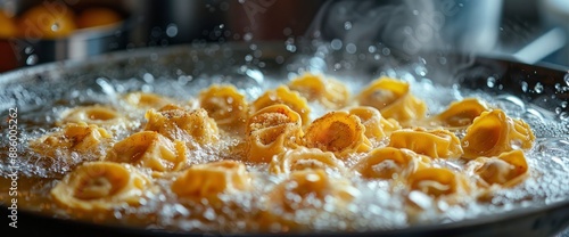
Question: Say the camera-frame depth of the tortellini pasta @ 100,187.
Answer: Approx. 18.4 in

